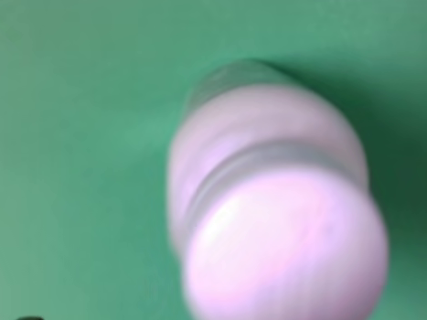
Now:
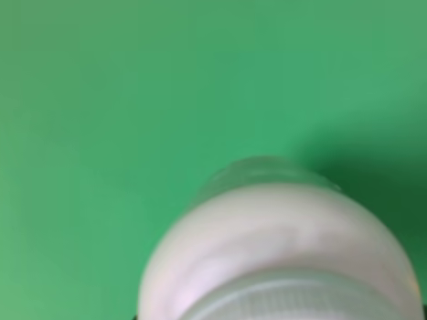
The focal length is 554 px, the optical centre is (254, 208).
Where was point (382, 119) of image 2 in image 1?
out of view
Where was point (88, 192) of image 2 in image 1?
[97, 113]
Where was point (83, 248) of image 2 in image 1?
[85, 180]
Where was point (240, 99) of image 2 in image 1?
[302, 18]
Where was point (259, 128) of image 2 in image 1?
[320, 60]
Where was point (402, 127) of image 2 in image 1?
out of view
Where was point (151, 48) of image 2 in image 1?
out of view
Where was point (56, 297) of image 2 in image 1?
[47, 234]
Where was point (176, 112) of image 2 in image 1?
[220, 25]
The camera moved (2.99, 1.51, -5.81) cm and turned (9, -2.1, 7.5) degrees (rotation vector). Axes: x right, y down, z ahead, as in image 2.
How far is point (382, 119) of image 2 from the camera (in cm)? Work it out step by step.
In image 1: out of view, so can't triangulate
Depth by eye ~ 32.2 cm
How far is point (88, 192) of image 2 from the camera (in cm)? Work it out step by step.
In image 1: (97, 113)
Lens distortion: small
Corrected for the turn = (97, 113) rotated by (-9, 2.1, -7.5) degrees = (115, 221)
Parallax in y = 221 - 192 = 29 px
Pixels from centre = 221 - 208 = 13 px
Depth = (focal length * move down - pixels from centre * move ahead) / parallax = (554 * 1.51 - 13 * (-5.81)) / 29 = (836.54 - (-75.53)) / 29 = 912.07 / 29 = 31.5 cm
